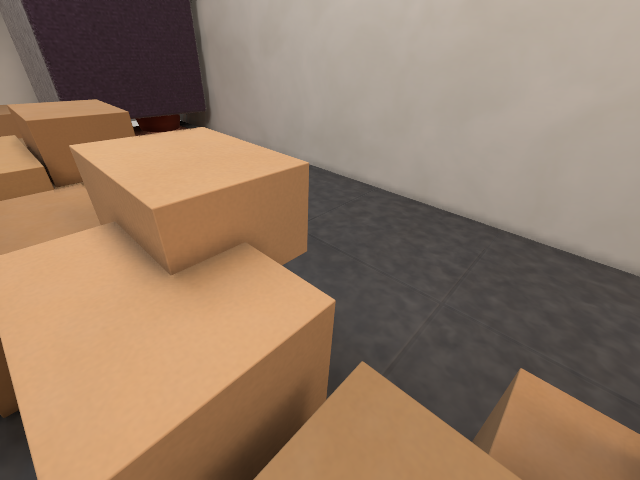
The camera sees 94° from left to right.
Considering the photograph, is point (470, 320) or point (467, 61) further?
point (467, 61)

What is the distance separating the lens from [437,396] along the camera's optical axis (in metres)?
0.558

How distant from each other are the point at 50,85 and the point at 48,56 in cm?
15.8

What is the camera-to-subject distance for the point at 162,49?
1.744m

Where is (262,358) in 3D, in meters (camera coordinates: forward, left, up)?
(0.270, 0.052, -0.108)

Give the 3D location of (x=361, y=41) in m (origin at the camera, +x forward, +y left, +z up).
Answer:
(1.213, -0.170, 0.811)

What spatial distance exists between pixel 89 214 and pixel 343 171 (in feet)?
3.684

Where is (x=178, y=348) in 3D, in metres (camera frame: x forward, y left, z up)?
(0.274, 0.131, -0.100)

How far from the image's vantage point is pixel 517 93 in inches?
36.98

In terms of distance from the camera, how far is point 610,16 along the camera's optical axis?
75.7cm

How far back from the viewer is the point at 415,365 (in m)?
0.612

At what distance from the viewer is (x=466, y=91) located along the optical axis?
1031 millimetres

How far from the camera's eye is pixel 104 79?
1602 millimetres

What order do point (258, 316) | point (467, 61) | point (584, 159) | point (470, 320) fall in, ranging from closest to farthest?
1. point (258, 316)
2. point (470, 320)
3. point (584, 159)
4. point (467, 61)

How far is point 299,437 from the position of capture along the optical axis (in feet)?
0.767

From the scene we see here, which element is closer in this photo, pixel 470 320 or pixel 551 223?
pixel 470 320

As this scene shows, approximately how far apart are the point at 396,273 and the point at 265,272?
57.7 cm

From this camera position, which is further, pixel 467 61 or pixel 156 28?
pixel 156 28

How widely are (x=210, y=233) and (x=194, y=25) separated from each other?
2.154 meters

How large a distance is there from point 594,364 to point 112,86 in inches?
90.08

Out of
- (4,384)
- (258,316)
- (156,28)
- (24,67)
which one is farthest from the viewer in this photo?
(24,67)

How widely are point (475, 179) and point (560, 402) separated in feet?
3.034

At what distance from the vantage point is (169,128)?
2159 millimetres
